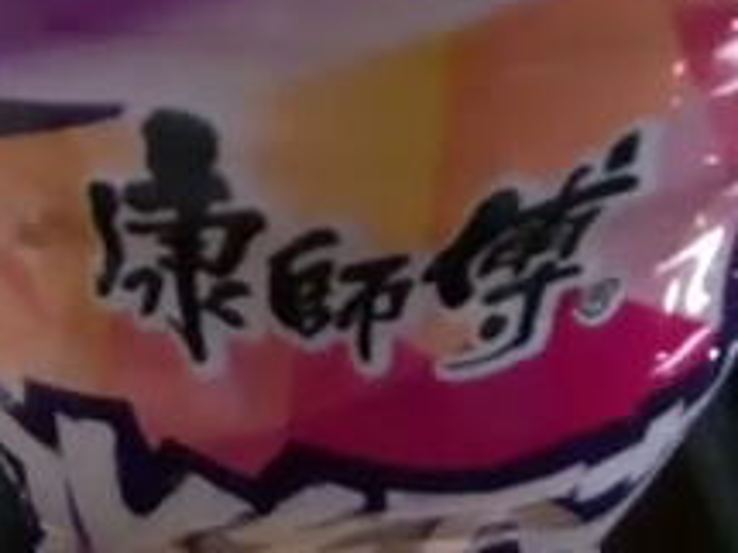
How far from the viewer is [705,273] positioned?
0.066m

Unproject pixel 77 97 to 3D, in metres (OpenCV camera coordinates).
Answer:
(-0.014, -0.009, 0.054)

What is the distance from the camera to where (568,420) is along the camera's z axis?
2.69 inches

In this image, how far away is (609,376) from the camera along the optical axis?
6.7cm

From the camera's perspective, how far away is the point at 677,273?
0.065 meters

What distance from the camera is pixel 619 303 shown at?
0.065 meters

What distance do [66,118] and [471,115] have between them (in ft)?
0.065

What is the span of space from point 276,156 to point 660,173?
0.065 ft

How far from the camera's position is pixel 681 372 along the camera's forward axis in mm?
69

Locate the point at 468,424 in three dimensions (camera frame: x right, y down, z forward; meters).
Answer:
(0.006, 0.008, 0.067)

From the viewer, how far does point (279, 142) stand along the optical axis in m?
0.055

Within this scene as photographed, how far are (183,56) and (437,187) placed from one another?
0.014 metres

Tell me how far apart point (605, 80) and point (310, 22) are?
0.015m

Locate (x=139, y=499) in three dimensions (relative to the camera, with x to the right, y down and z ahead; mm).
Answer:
(-14, 14, 70)

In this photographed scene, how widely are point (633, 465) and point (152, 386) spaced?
3.0 cm

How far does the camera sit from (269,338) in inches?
2.45

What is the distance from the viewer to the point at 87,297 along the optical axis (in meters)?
0.061

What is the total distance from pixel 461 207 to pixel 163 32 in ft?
0.058
